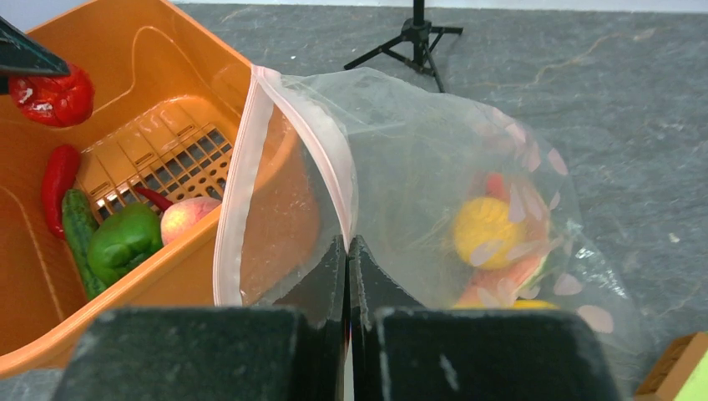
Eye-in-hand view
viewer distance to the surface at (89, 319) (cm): 19.3
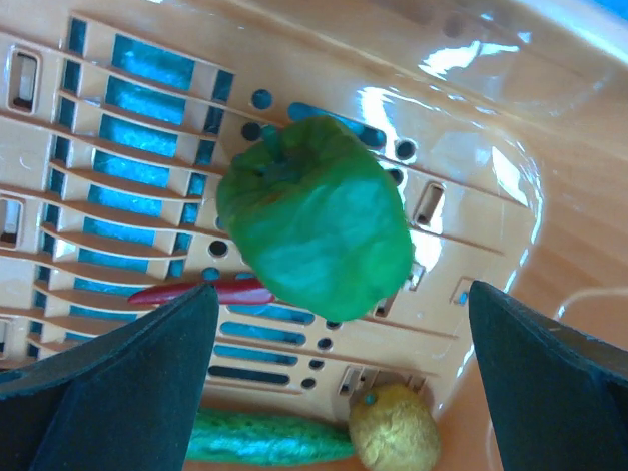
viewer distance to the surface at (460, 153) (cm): 22.8
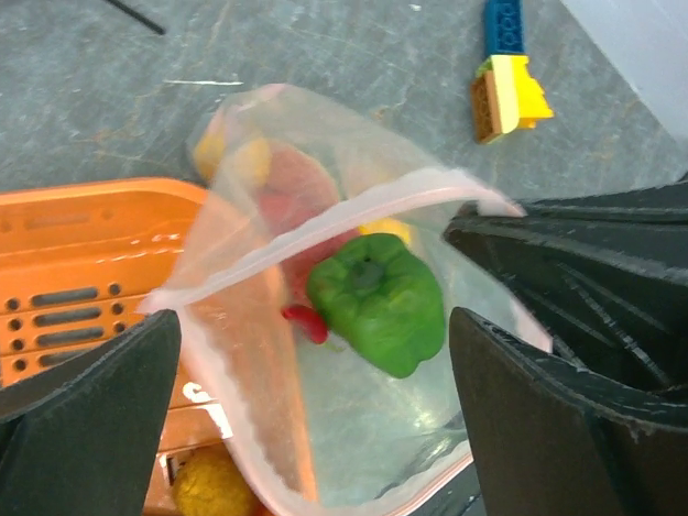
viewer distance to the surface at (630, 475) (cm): 6.5
